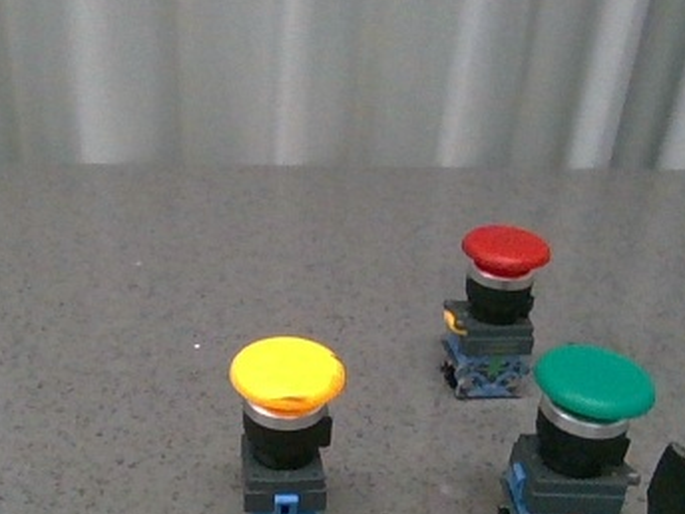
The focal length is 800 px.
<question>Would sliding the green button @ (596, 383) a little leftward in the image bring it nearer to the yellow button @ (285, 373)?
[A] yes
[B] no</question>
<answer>[A]</answer>
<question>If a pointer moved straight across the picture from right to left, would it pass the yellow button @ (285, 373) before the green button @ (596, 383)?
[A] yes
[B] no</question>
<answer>[B]</answer>
